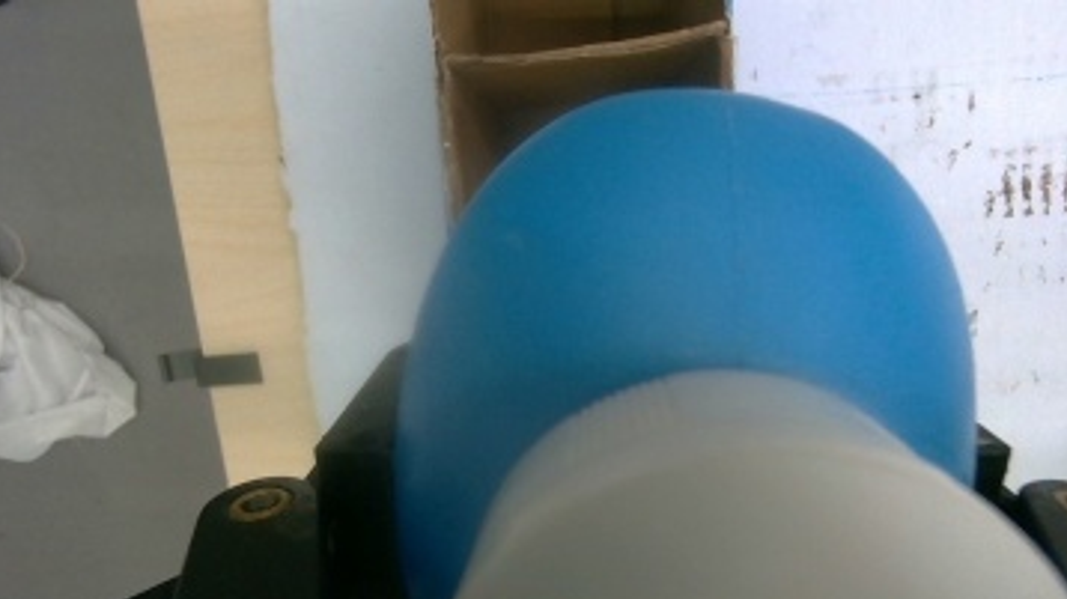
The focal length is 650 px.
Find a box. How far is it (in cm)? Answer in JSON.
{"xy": [576, 67], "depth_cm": 22.9}
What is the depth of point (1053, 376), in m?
0.40
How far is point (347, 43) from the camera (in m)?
0.37
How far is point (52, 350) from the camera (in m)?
1.09
